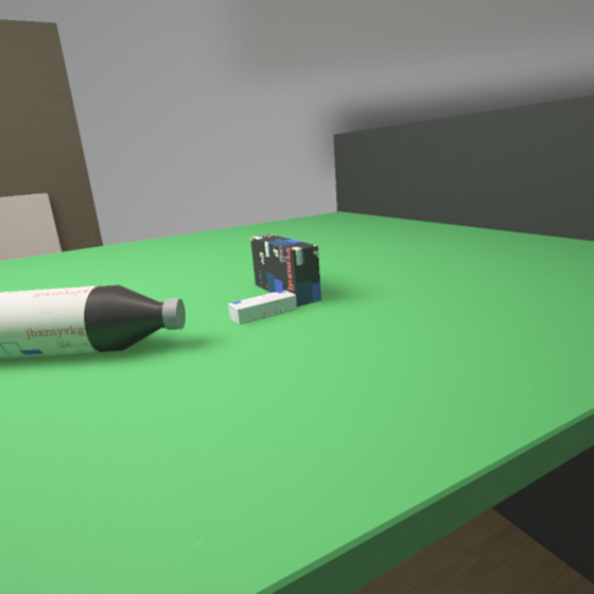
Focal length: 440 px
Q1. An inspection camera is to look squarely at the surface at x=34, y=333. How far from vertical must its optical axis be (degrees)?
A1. 88°

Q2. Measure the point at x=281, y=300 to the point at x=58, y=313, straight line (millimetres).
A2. 221mm

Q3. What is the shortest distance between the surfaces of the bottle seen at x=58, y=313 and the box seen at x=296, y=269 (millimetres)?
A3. 133mm

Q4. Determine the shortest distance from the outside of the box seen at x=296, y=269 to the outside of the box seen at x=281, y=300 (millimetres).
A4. 6mm

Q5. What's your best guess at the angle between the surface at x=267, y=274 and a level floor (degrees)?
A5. 90°

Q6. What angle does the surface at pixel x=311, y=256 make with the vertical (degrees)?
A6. 0°

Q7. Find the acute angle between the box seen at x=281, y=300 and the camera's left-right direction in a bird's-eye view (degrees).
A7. 31°

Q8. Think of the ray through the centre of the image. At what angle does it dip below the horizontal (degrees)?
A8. 18°

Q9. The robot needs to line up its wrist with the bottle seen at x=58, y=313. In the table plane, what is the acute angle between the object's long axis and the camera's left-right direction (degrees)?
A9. 1°

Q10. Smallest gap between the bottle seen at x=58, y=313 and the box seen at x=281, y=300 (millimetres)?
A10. 56mm

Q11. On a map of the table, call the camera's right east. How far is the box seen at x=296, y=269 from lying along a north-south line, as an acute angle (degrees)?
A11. 28°

